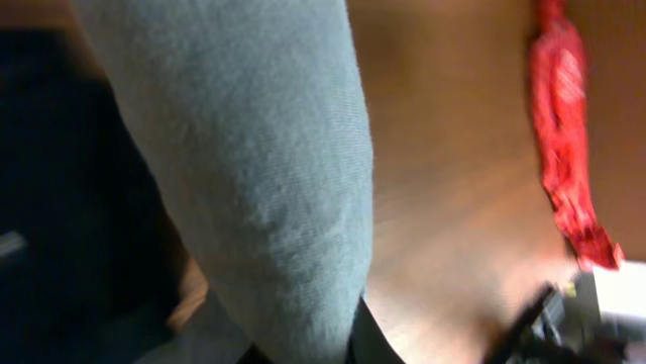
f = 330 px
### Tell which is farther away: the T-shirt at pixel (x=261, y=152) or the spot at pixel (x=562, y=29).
spot at pixel (x=562, y=29)

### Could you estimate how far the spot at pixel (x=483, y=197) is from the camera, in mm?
570

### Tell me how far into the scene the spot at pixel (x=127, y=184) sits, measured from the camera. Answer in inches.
9.5

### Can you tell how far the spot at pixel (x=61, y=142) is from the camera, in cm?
21.7

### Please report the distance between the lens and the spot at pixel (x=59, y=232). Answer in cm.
21.8

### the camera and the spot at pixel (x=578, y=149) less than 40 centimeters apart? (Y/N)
N.

